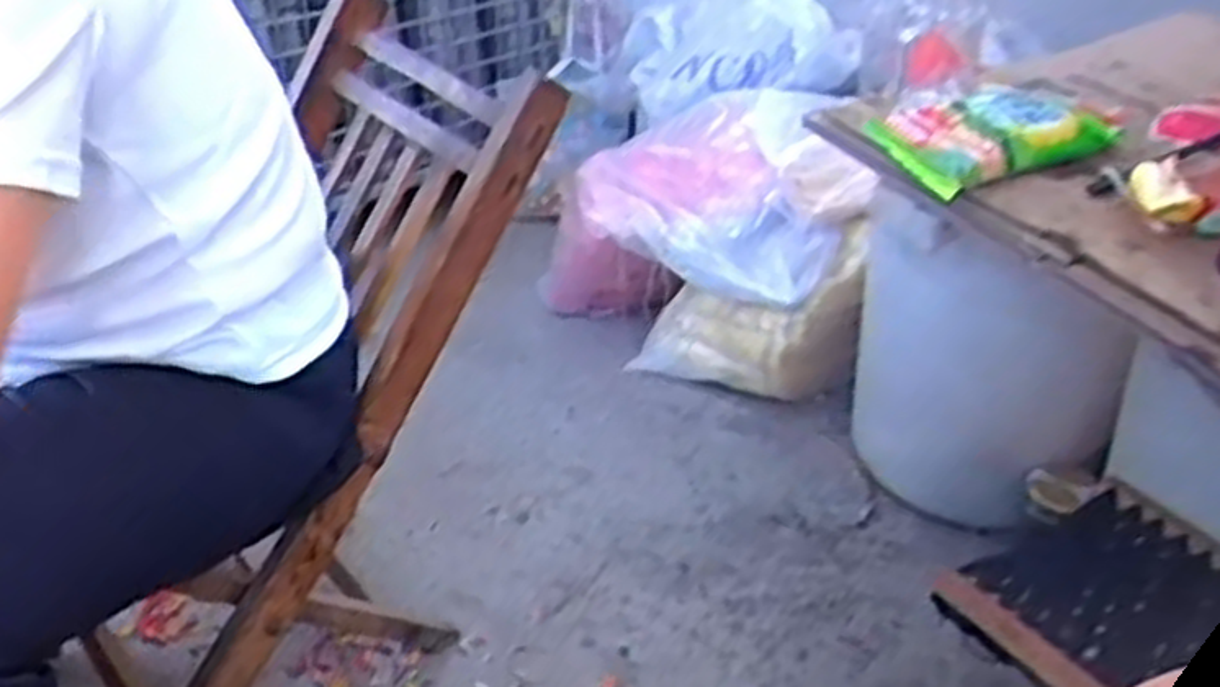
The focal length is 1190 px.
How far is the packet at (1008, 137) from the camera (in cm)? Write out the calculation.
Endpoints: (863, 127), (1120, 131)
True size ≈ 26.4 cm
Apparent size = √((1120 − 863)² + (131 − 127)²) = 257 px
Depth = focal length × true size / apparent size = 1190 × 26.4 / 257 = 122.2 cm
